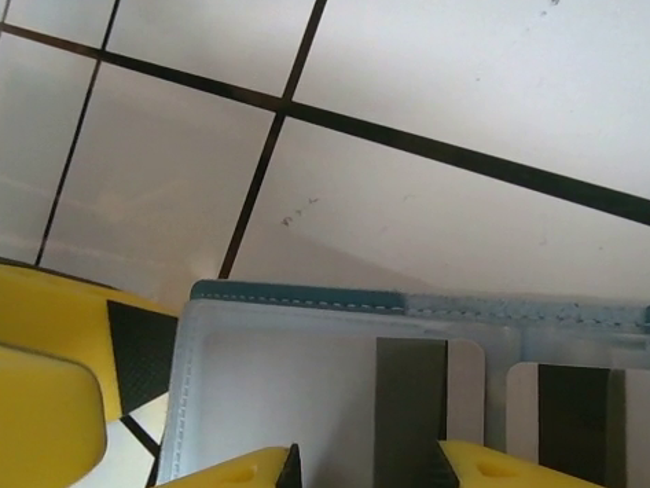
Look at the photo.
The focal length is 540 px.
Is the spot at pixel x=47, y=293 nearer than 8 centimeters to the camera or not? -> no
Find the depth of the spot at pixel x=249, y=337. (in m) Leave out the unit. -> 0.107
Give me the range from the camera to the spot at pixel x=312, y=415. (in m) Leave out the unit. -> 0.099
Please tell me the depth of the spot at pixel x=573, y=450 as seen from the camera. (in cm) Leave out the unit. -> 8.0
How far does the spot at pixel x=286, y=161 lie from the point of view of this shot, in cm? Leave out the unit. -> 13.7
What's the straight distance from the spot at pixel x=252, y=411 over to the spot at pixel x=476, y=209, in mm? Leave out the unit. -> 58
